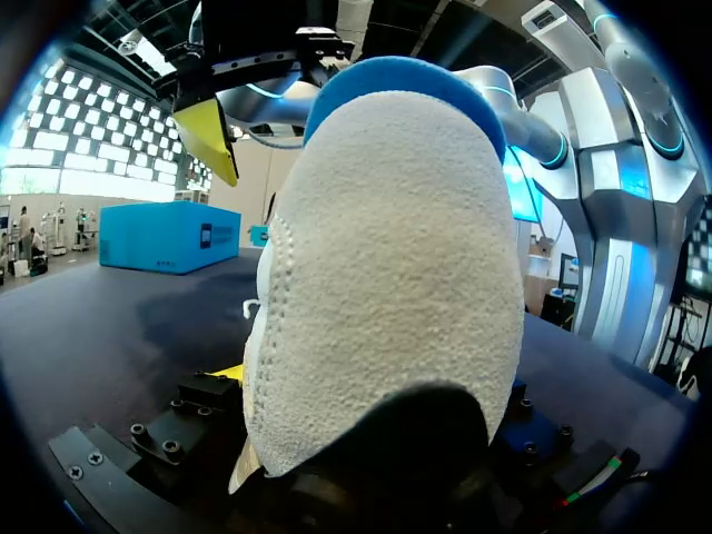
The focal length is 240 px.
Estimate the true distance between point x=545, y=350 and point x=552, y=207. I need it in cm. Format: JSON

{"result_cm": 326.9}

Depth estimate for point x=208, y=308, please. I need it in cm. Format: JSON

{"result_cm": 23.6}

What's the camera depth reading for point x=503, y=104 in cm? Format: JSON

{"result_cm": 32.7}

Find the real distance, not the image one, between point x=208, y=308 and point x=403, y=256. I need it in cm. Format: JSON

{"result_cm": 26.6}

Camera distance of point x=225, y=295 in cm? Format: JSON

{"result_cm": 29.6}

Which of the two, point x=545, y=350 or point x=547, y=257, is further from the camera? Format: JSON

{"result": "point x=547, y=257"}

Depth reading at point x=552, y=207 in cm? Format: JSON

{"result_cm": 220.1}

